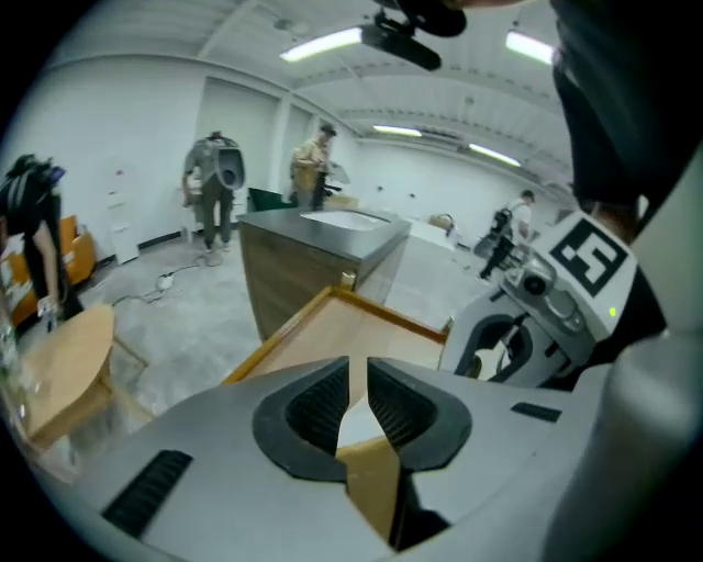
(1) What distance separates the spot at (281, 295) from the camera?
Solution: 53.1 centimetres
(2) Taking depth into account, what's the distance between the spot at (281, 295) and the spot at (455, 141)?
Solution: 503.9 centimetres
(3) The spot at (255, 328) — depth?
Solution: 97.9 centimetres
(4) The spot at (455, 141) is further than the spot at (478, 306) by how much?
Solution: 289.4 centimetres
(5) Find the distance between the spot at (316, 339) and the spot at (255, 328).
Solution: 97.7 centimetres
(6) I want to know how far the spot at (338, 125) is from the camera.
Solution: 345.9 centimetres
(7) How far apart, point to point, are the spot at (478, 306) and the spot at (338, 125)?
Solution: 532.4 centimetres
